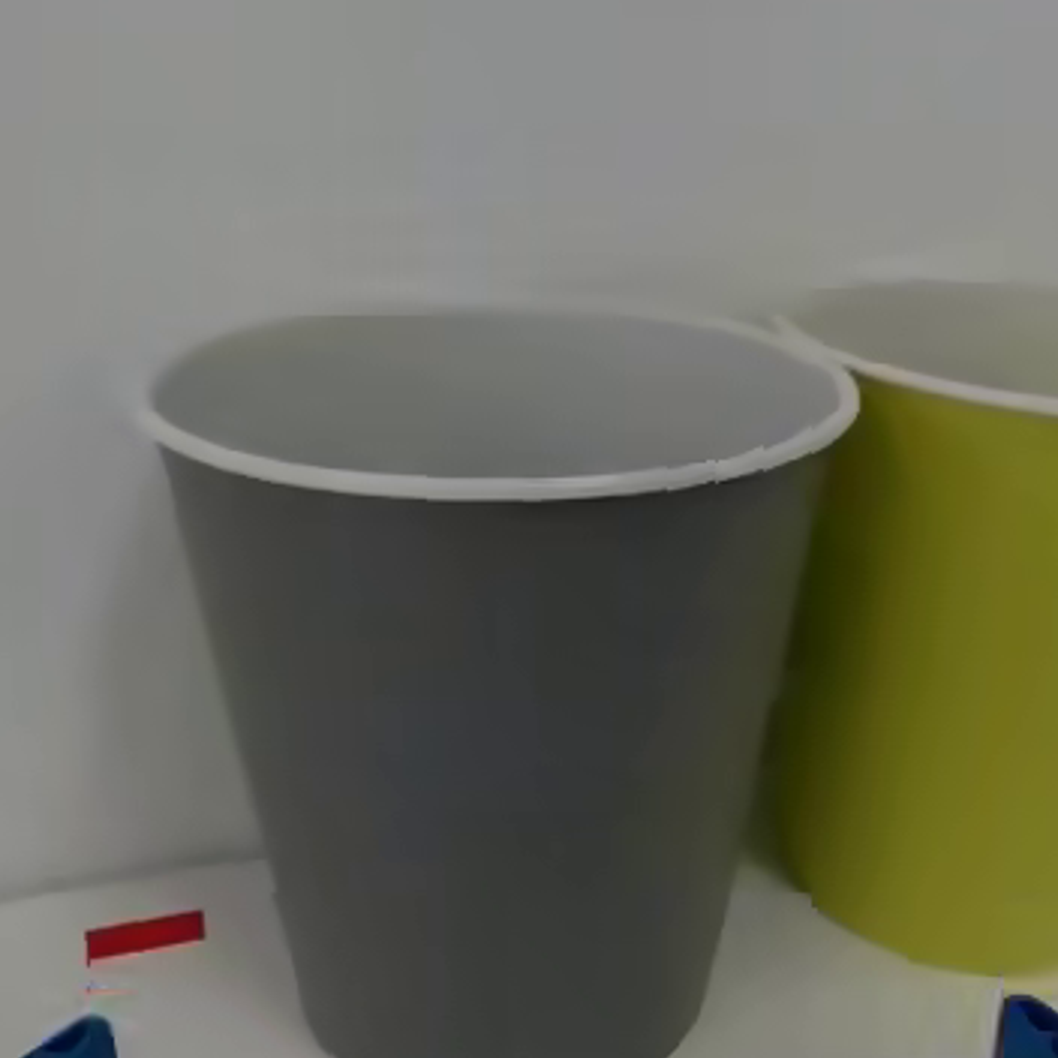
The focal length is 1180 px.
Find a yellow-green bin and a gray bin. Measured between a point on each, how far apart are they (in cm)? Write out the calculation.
Yellow-green bin: at (1035, 590), depth ≈ 36.4 cm
Gray bin: at (497, 677), depth ≈ 29.4 cm
Difference across the image ≈ 16.5 cm
Depth difference = 36.4 - 29.4 = 7.0 cm
Straight-line distance = √(difference across the image² + depth difference²) = √(16.5² + 7.0²) = 17.9 cm
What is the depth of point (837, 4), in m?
0.434
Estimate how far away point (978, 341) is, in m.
0.497
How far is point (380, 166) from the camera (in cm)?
41.2
